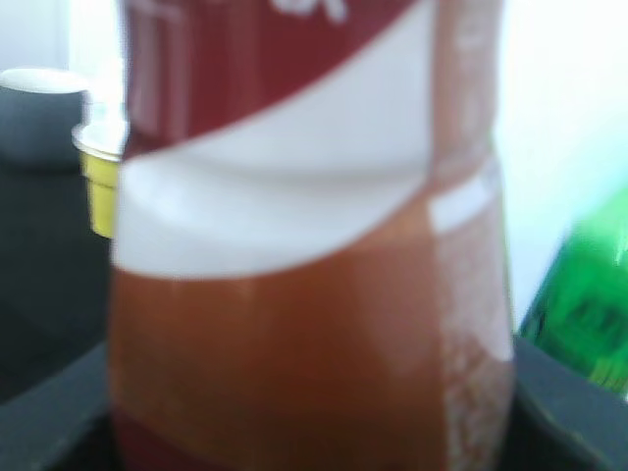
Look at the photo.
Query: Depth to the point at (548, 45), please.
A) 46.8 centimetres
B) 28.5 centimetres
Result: A
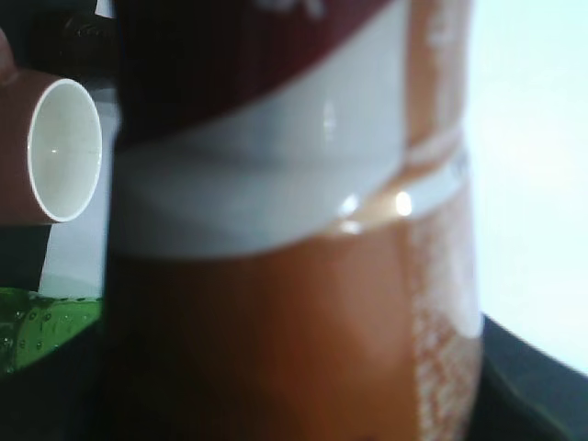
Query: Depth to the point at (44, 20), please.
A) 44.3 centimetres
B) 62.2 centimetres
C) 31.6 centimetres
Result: C
